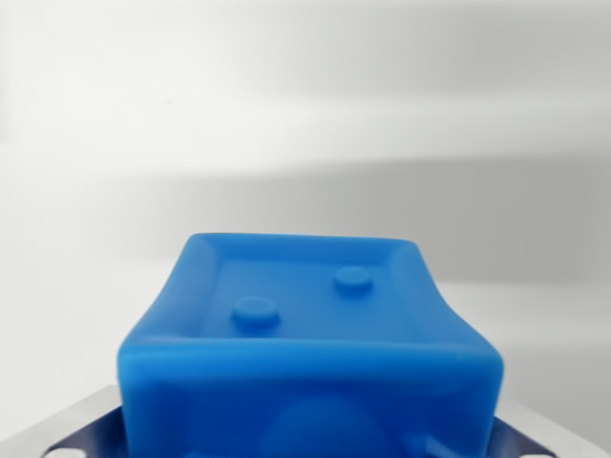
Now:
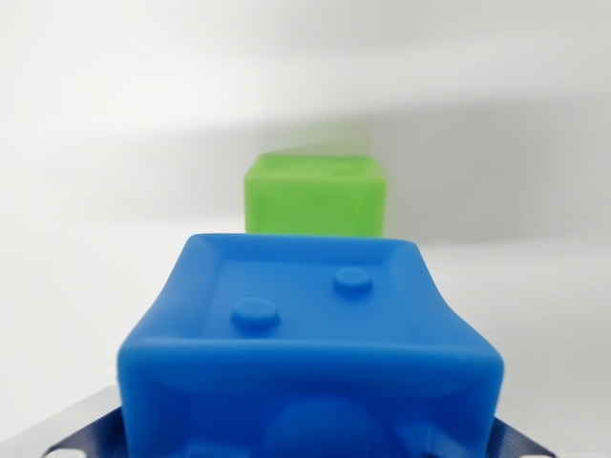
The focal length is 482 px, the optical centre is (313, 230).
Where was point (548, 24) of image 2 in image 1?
out of view
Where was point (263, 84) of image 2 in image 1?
out of view
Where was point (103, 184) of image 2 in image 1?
out of view
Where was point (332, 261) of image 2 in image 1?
moved
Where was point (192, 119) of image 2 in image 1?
out of view
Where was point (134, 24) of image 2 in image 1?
out of view
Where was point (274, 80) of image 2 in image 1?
out of view
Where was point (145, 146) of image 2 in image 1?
out of view
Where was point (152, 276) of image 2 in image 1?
out of view
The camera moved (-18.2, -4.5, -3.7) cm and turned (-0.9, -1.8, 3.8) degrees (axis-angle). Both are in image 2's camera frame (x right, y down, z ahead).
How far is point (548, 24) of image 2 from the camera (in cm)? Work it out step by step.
In image 1: out of view, so can't triangulate
Depth by eye ~ 21.3 cm
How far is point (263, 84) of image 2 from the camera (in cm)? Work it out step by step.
In image 1: out of view, so can't triangulate
Depth by eye ~ 22.2 cm
